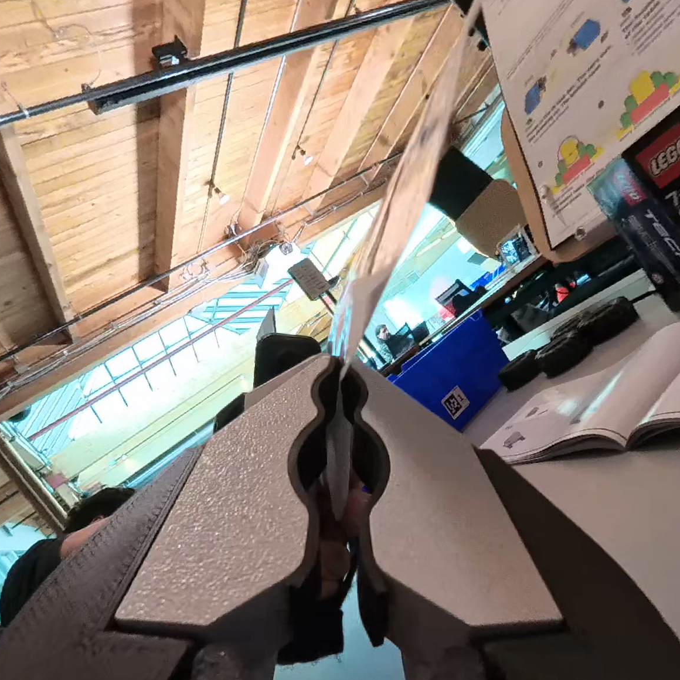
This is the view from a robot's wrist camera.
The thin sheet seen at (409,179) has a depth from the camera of 12cm.
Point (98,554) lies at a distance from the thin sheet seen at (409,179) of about 10cm.
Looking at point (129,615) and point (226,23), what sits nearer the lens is point (129,615).
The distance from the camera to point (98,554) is 7cm.
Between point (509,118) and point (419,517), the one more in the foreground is point (419,517).
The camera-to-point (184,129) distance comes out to 382cm.
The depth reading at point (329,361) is 12cm.
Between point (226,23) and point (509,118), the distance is 379cm.
